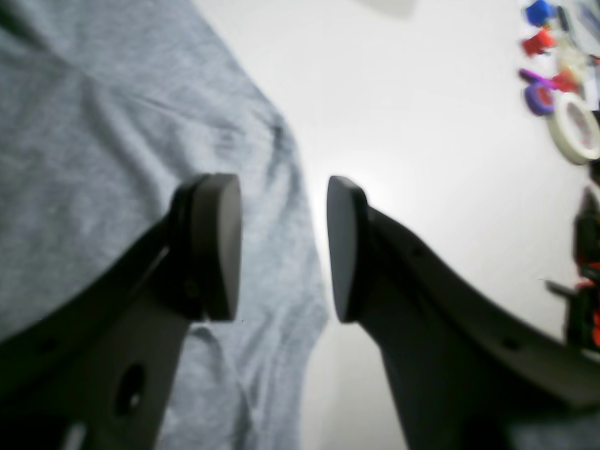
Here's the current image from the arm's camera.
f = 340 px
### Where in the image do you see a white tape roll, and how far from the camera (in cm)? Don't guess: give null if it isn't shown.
(572, 128), 56.9 centimetres

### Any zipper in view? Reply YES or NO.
NO

